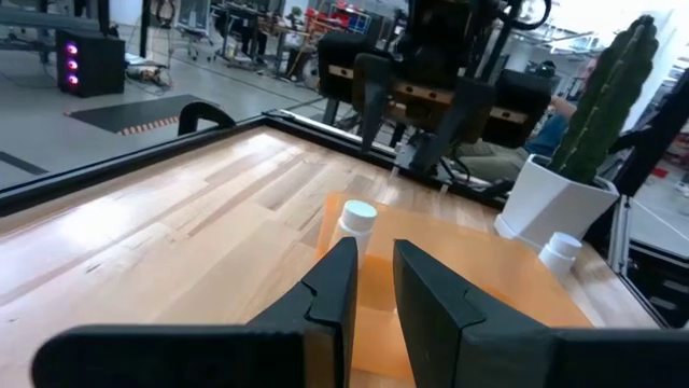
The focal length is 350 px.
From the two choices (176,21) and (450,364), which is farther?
(176,21)

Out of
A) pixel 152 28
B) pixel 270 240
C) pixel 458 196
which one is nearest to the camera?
pixel 270 240

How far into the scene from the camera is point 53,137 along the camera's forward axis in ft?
7.463

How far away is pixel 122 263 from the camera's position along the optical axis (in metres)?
0.303

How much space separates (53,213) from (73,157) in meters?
2.267

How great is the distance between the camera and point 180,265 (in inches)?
12.67

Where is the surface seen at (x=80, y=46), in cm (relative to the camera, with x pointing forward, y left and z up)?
(289.5, 224.3, 126.2)

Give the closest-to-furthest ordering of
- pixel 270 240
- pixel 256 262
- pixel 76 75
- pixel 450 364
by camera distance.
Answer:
pixel 450 364, pixel 256 262, pixel 270 240, pixel 76 75

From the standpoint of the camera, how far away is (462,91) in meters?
0.264

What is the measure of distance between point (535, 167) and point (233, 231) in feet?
1.494

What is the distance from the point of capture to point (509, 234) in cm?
58.0

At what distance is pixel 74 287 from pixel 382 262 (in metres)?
0.301

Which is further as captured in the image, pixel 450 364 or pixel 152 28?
pixel 152 28

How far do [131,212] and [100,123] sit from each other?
289.8 cm

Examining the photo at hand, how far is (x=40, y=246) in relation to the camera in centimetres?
29.3

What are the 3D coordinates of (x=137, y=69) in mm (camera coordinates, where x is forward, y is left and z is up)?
(3791, 2305, 1401)

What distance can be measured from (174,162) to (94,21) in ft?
12.935

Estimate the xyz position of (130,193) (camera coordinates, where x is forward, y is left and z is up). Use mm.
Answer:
(402, 252, 4)

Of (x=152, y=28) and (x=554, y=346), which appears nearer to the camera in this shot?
(x=554, y=346)

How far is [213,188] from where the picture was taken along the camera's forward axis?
471 mm

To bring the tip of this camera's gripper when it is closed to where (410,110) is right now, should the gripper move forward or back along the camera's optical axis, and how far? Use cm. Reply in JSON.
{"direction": "forward", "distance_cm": 19.0}

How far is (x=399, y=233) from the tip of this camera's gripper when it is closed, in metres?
0.321

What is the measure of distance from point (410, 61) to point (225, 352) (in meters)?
0.288

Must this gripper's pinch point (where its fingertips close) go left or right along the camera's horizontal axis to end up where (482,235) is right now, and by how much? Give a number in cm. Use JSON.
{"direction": "right", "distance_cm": 15.5}

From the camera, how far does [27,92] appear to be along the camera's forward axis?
2.802 meters

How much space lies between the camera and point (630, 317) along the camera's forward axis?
0.475 m

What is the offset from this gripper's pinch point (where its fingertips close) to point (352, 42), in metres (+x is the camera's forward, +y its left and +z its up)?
(0.176, 0.006, 0.146)
